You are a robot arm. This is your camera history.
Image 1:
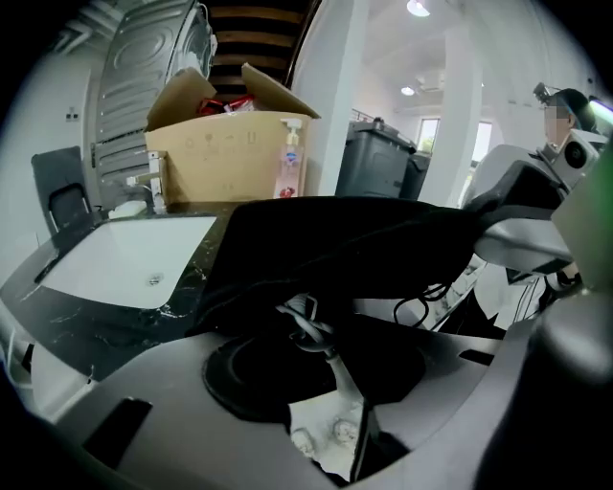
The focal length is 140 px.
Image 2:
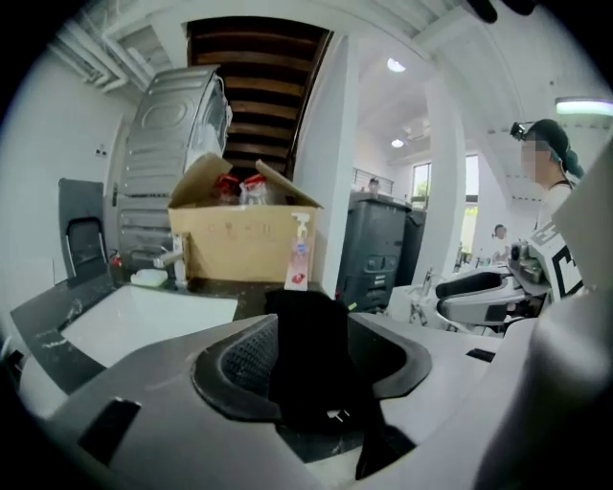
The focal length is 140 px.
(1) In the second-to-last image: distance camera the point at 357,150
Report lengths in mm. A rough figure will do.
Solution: Around 777 millimeters.
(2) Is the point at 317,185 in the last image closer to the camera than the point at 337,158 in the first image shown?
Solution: No.
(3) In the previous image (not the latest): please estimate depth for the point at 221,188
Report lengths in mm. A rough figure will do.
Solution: Around 398 millimeters.
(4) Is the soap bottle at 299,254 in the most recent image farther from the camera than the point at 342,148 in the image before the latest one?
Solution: No.
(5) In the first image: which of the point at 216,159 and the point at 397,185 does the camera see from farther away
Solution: The point at 397,185.
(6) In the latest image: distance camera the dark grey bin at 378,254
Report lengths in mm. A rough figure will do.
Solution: Around 989 millimeters.
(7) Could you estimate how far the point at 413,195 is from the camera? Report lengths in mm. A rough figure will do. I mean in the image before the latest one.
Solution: Around 1075 millimeters.
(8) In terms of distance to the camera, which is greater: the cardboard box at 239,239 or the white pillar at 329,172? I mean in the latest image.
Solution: The white pillar.
